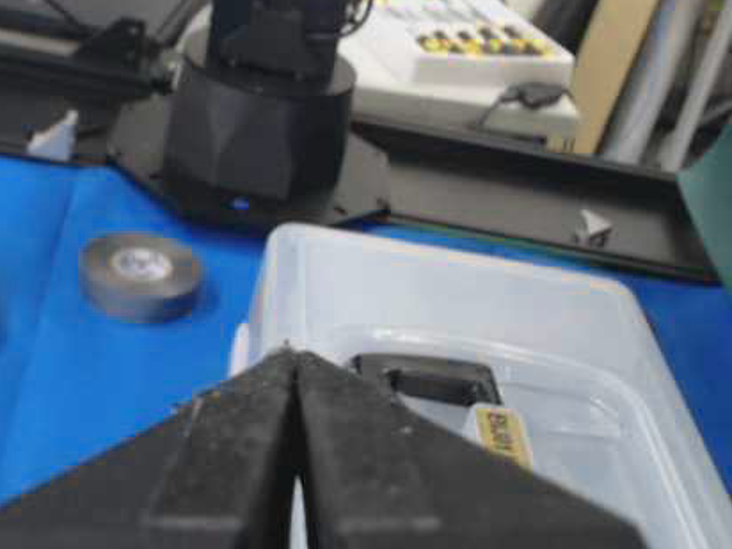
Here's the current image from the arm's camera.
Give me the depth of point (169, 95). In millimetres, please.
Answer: 882 millimetres
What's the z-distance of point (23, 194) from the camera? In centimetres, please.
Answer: 72.2 centimetres
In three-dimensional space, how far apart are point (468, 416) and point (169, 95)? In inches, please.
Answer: 18.4 inches
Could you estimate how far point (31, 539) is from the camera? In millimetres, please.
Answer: 94 millimetres
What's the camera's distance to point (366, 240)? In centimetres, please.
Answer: 57.1 centimetres
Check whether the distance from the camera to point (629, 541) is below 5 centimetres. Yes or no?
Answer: No
